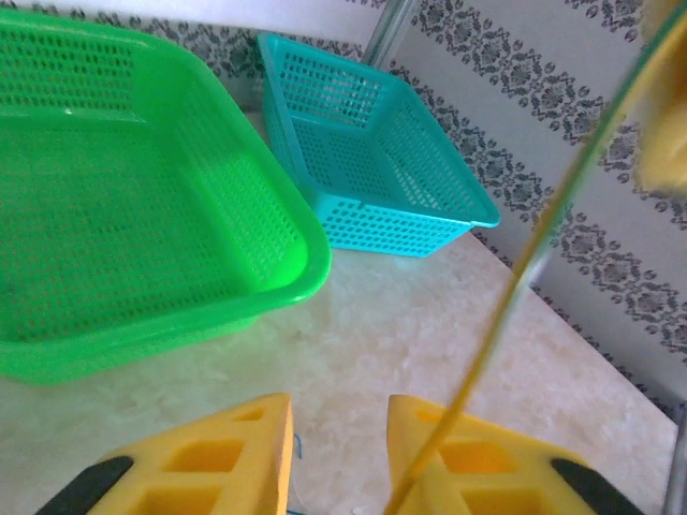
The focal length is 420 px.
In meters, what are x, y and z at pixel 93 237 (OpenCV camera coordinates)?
(-0.215, -0.021, 0.371)

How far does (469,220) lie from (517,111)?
0.948 ft

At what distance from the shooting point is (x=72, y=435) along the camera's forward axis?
27.1cm

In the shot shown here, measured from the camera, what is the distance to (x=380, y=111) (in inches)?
27.58

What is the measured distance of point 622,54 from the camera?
53.8cm

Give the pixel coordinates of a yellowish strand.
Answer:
[515, 291]

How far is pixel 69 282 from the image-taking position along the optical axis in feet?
1.10

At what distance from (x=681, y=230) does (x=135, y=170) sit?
674 millimetres

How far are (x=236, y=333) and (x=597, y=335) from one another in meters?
0.57

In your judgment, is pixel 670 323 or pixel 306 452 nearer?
pixel 306 452

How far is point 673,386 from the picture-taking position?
59.9 centimetres

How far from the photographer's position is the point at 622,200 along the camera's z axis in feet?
1.91

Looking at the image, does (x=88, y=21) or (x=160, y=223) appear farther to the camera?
(x=88, y=21)

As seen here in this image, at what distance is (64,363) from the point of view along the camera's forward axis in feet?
0.70

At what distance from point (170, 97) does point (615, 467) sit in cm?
64.0

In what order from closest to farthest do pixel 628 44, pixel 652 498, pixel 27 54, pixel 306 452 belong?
pixel 306 452 < pixel 27 54 < pixel 652 498 < pixel 628 44

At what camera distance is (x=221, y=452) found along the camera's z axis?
0.07 meters

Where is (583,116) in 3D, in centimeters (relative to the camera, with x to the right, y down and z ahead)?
(34.6, -20.3, 58.5)
